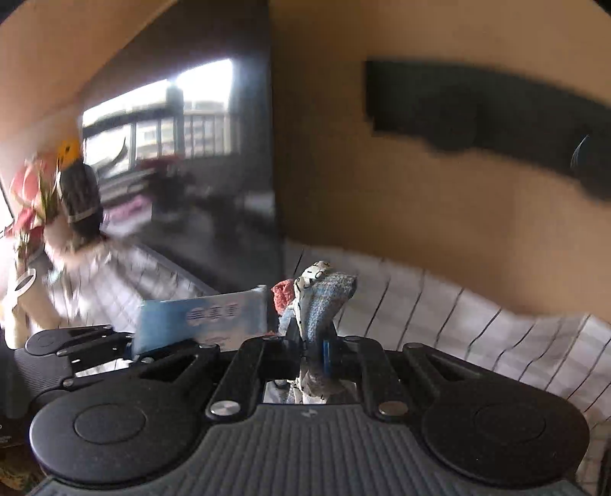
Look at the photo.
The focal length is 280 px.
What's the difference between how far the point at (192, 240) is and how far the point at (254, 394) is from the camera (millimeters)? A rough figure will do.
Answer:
That's about 308 mm.
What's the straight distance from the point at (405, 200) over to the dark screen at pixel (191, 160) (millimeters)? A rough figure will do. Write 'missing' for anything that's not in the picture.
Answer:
About 248 mm apart.
